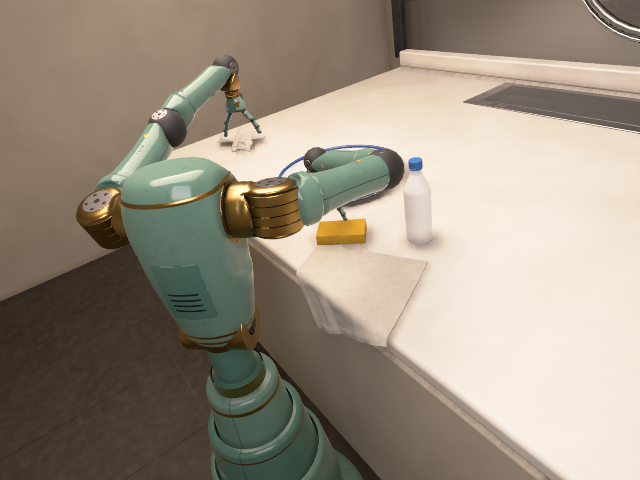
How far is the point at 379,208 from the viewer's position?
52.49 inches

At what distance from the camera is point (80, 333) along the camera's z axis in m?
2.482

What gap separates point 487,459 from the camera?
0.773 metres

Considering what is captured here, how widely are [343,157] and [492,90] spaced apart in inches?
51.99

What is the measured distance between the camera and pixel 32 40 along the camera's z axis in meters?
2.499

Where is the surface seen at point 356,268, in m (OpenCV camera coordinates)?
(0.089, 0.069, 1.103)

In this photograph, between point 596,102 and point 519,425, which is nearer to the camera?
point 519,425

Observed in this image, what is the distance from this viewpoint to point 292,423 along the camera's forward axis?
1.055 m

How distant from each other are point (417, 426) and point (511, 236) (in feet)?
1.667

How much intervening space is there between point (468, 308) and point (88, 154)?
271.4cm

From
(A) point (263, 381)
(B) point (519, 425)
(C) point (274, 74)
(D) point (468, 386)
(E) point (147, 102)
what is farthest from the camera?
(C) point (274, 74)

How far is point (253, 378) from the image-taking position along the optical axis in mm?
981

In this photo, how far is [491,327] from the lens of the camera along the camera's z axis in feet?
2.889

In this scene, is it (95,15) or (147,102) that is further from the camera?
(147,102)

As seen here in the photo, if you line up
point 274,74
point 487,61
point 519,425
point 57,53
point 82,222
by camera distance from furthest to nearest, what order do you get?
point 274,74 > point 57,53 > point 487,61 > point 82,222 > point 519,425

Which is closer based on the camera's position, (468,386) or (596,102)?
(468,386)

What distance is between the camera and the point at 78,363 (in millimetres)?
2283

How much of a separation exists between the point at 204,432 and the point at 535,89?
1988 mm

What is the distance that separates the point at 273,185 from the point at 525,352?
541 mm

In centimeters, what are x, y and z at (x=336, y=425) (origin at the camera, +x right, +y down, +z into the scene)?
(5.3, 59.8, 145.8)

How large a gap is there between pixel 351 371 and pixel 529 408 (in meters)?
0.481

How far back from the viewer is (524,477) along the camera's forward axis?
0.704 m

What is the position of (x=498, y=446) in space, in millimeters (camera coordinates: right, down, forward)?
(288, 333, 729)
